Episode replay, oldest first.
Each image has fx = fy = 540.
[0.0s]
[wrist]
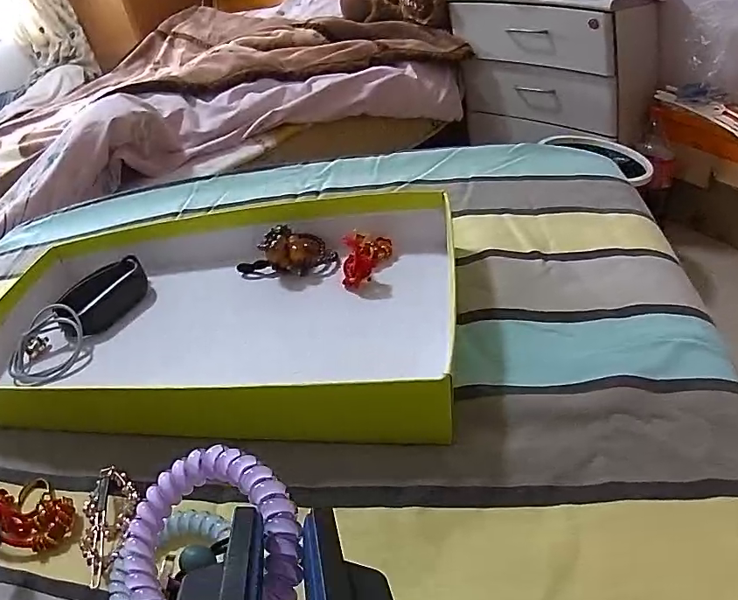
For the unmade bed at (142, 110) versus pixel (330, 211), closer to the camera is pixel (330, 211).
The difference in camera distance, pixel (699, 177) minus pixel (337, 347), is 86.7 cm.
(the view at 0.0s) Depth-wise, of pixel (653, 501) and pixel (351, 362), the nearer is pixel (653, 501).
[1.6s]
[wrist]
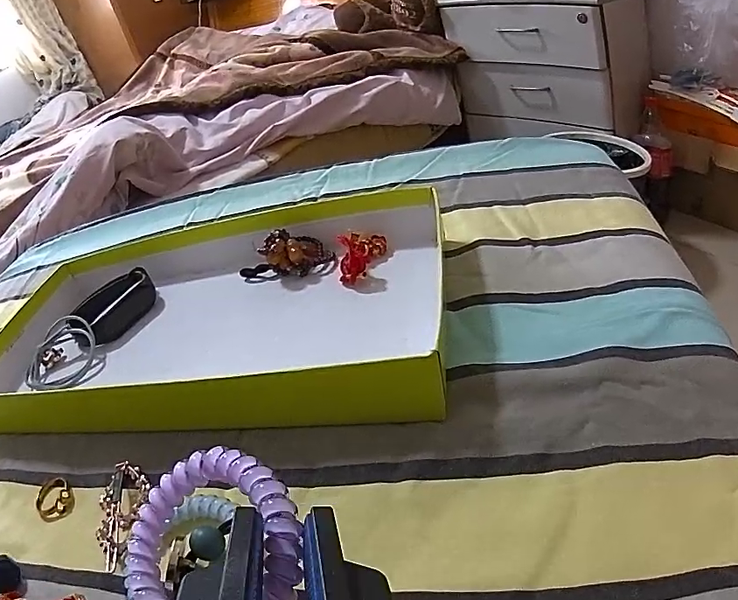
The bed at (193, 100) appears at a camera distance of 99.7 cm.
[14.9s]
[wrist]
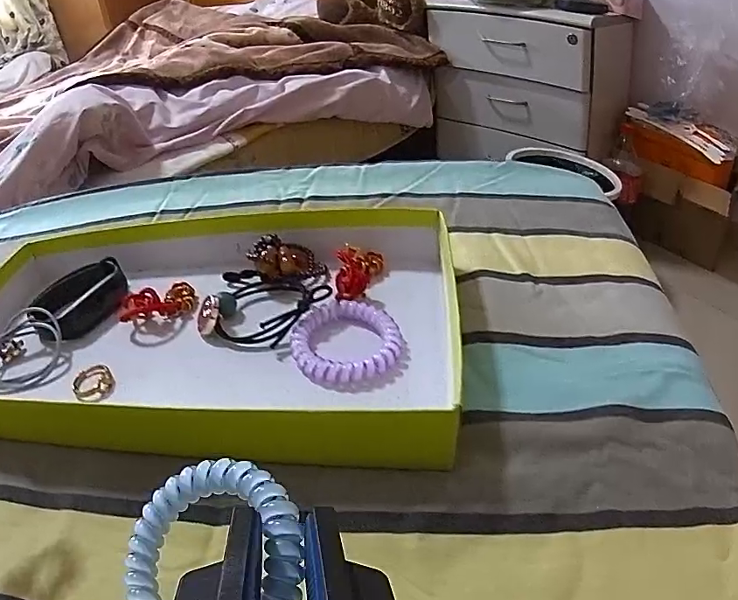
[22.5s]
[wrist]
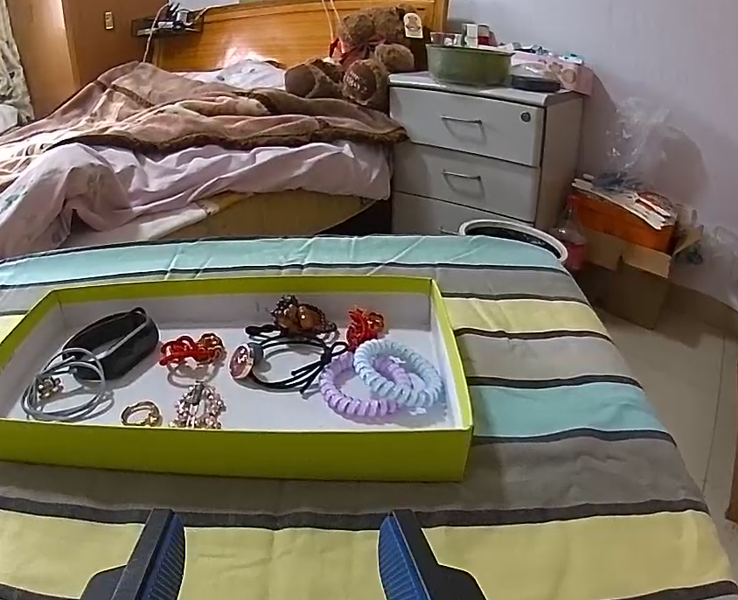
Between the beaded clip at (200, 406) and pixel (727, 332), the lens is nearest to the beaded clip at (200, 406).
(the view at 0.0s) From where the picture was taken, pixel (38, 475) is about 20.6 cm away.
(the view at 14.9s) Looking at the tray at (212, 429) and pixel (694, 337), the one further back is pixel (694, 337).
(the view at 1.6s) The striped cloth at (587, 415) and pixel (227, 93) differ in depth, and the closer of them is the striped cloth at (587, 415).
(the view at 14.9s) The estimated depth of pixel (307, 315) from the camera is 25.8 cm.
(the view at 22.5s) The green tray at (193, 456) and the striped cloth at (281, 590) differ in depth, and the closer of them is the striped cloth.
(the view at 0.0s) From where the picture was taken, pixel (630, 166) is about 101.0 cm away.
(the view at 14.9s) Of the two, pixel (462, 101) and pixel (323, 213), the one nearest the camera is pixel (323, 213).
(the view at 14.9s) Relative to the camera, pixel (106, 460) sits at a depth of 20.4 cm.
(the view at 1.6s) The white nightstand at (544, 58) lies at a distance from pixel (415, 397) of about 109.6 cm.
